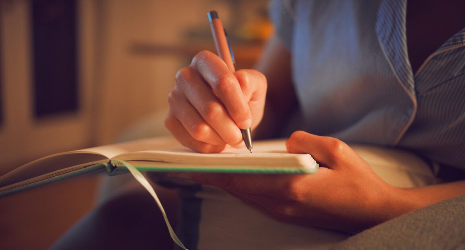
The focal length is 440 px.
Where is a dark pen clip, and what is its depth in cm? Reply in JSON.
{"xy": [230, 48], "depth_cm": 40.7}
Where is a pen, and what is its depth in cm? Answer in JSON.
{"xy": [227, 59], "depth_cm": 39.6}
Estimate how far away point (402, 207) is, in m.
0.345
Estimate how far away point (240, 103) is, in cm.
32.8
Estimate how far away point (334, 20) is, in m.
0.488
